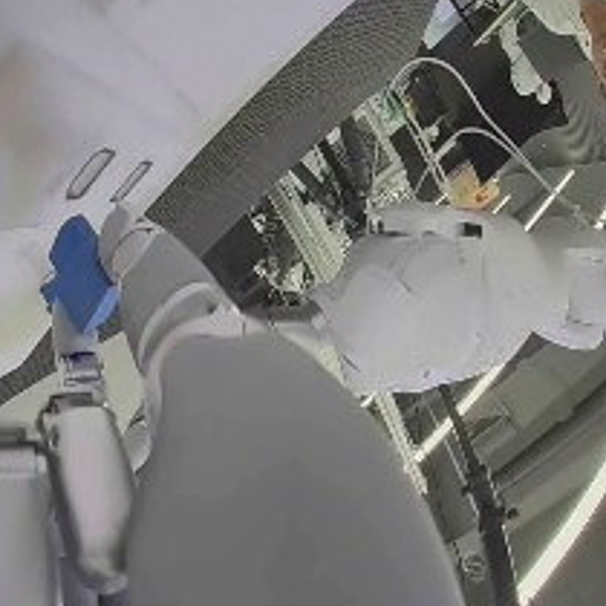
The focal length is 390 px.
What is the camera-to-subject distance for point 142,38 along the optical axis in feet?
0.361

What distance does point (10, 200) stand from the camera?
0.108 meters

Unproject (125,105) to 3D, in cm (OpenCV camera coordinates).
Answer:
(-6.0, -6.1, 13.0)

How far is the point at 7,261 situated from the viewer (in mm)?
140

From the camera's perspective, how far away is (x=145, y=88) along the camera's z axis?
0.132 meters

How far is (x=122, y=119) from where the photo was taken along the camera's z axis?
0.135 meters

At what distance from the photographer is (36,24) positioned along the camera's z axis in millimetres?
72

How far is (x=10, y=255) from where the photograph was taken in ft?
0.455

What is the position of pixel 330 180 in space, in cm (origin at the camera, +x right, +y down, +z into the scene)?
(6.1, -19.7, 80.4)

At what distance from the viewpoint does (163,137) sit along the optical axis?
0.567 ft

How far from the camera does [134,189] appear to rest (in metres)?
0.192

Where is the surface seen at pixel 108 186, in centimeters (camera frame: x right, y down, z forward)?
(-8.6, -4.6, 16.3)
